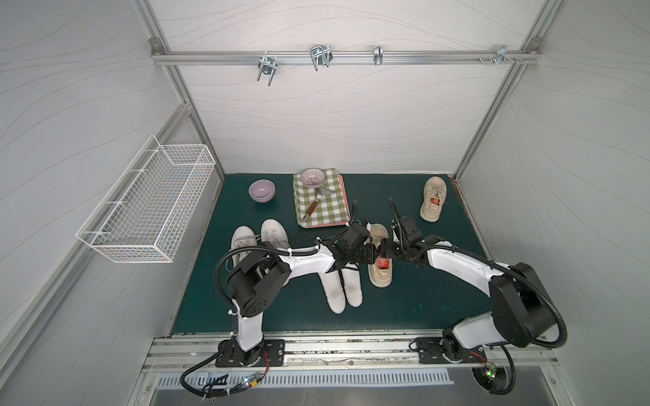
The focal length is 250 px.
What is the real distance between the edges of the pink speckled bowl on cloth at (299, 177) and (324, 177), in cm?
11.9
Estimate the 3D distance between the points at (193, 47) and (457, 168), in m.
1.210
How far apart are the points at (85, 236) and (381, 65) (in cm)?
91.4
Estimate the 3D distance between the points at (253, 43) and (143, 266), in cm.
77.8
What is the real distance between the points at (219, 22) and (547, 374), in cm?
144.4
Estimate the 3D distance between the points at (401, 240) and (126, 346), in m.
0.817
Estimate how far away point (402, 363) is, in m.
0.744
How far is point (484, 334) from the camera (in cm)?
55.1
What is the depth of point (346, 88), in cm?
93.1
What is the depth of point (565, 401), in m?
0.684
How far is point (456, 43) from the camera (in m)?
0.810
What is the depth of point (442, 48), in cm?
81.9
